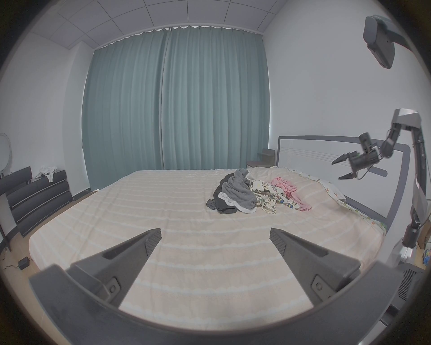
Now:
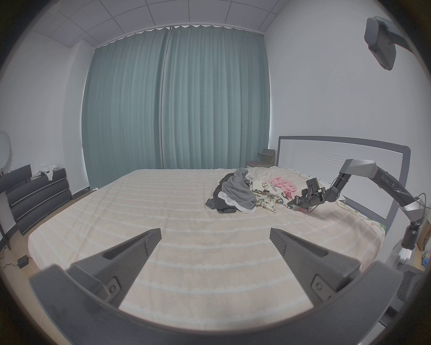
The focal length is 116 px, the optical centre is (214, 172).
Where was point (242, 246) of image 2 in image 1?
[242, 246]
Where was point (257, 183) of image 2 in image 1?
[257, 183]
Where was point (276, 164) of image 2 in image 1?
[276, 164]
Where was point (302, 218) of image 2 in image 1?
[303, 218]
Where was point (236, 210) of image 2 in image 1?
[237, 210]
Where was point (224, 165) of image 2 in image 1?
[224, 166]
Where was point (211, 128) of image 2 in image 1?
[211, 128]
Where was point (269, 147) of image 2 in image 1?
[269, 147]
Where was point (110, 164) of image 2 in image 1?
[110, 166]
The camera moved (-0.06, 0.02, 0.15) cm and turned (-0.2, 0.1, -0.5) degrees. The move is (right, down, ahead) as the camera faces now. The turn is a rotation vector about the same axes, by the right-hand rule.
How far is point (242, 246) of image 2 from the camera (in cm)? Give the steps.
Match in image 1: (242, 246)
Lens distortion: too large to triangulate
Depth: about 36.0 cm
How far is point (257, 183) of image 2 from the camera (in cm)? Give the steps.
Match in image 1: (257, 183)
Lens distortion: small
With the camera's turn undone = (257, 183) rotated by (0.2, -0.1, 0.5) degrees = (257, 183)
Disparity in x = 257 - 257 = 0 px, too small to triangulate
Depth: about 71.2 cm
